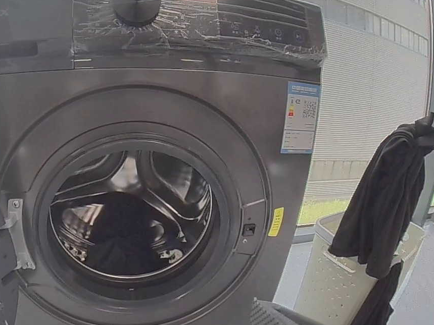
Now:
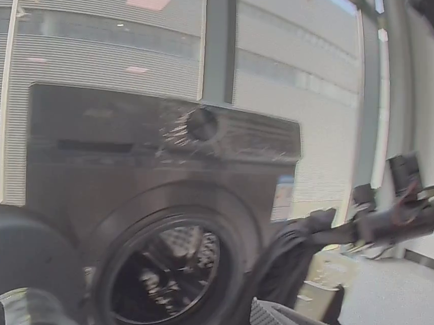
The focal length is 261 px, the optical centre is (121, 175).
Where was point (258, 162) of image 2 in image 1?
[245, 58]
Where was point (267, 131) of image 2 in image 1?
[257, 12]
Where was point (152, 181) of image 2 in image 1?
[74, 88]
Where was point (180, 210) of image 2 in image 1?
[126, 127]
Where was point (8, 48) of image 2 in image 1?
out of view
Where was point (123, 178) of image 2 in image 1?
[35, 87]
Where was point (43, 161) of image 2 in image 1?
out of view
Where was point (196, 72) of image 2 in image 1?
out of view
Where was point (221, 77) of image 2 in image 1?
out of view
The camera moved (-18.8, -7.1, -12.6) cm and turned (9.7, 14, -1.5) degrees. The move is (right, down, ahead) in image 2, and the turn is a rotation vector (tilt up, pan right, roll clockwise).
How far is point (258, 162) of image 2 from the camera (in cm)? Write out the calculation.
Match in image 1: (245, 58)
Lens distortion: too large to triangulate
Estimated depth ≈ 49.1 cm
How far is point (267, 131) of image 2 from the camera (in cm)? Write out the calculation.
Match in image 1: (257, 12)
Lens distortion: too large to triangulate
Estimated depth ≈ 48.7 cm
